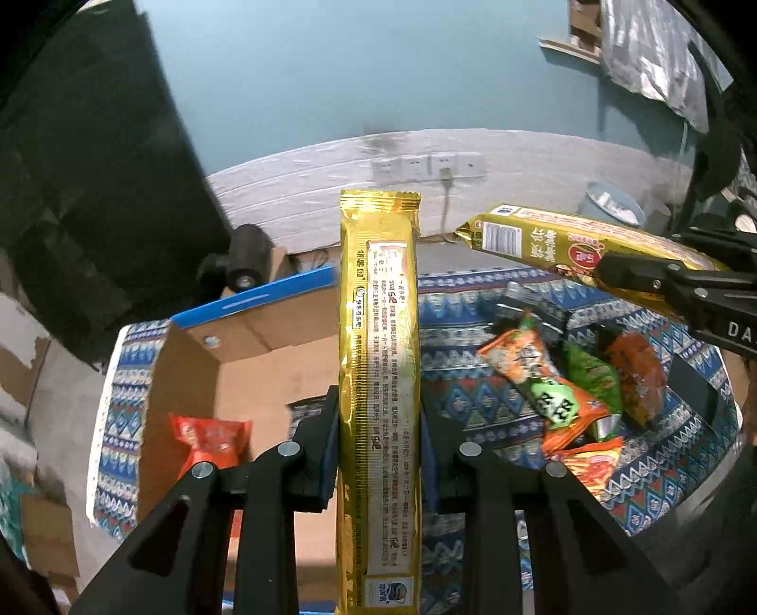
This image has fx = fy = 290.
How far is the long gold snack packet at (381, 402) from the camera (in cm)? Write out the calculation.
Actual size ~ 2.9 cm
Endpoints: (339, 402), (419, 402)
Size in pixels = 419 - 339 = 80 px
Depth = focal length * actual size / size in pixels = 290 * 2.9 / 80 = 10.5 cm
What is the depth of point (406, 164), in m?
0.760
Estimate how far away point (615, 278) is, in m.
0.114
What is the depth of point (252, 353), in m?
0.370
